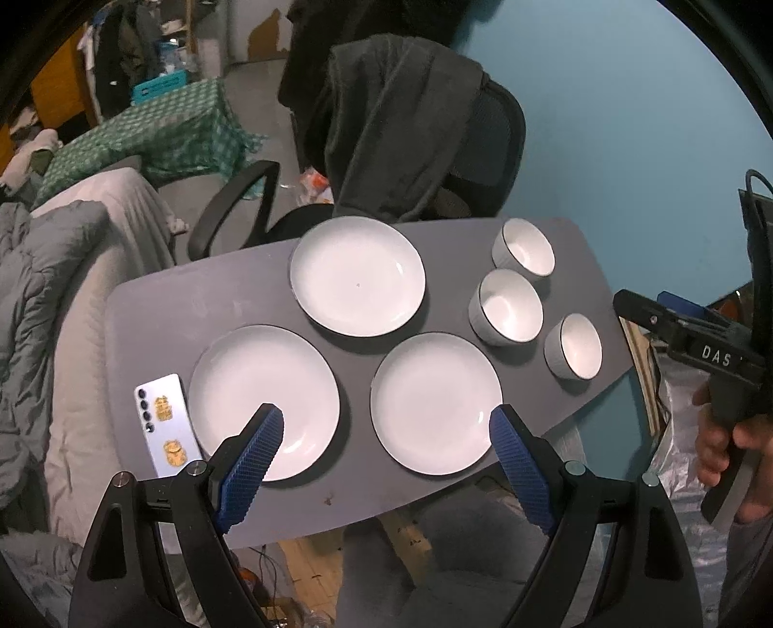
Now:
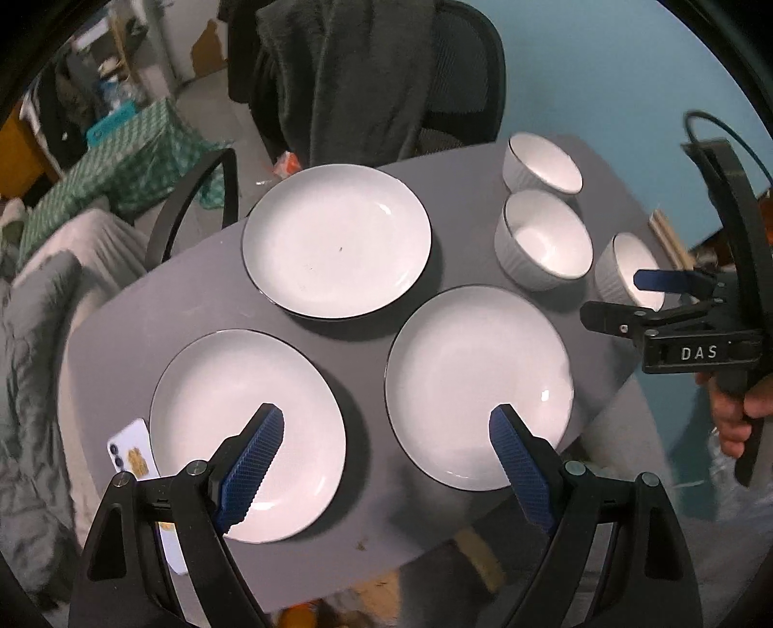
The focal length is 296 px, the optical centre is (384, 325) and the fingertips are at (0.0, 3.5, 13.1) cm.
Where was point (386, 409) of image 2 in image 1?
[369, 406]
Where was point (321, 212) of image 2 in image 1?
[351, 254]
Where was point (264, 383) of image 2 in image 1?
[287, 369]
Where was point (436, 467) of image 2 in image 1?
[398, 453]
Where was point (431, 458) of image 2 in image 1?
[395, 446]
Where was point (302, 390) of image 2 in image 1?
[315, 380]
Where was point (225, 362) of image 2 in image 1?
[260, 347]
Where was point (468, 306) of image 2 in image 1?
[440, 346]
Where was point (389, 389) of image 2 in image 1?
[373, 393]
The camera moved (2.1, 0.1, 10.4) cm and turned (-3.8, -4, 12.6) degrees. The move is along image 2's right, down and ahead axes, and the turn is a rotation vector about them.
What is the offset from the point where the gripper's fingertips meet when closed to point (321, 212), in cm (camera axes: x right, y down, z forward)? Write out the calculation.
In image 1: (351, 254)
Lens distortion: too large to triangulate
Estimated depth ≈ 27.1 cm
Right of the camera ≈ -6.2 cm
Down from the camera ≈ -11.1 cm
Offset = (right, down, depth) - fingertips = (-6.2, -11.1, 27.1) - (0.0, 3.5, 13.1) = (-6.2, -14.6, 14.0) cm
If I closed now, would that point be between the fingertips? no
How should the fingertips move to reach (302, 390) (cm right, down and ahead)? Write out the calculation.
In image 1: (315, 380)
Lens distortion: small
Without the rotation = (315, 380) rotated by (3.8, 4, -12.6) degrees = (348, 371)
Parallax in x = 348 - 302 = 46 px
Pixels from centre = 348 - 384 = -36 px
Depth = (focal length · move right - pixels from centre · move ahead) / parallax = (296 · 2.1 - (-36) · 10.4) / 46 = (621.6 - (-374.4)) / 46 = 996 / 46 = 21.7 cm
Right of the camera ≈ -6.3 cm
Down from the camera ≈ 5.0 cm
Offset = (right, down, depth) - fingertips = (-6.3, 5.0, 21.7) - (0.0, 3.5, 13.1) = (-6.3, 1.5, 8.6) cm
If I closed now, would that point be between the fingertips? no
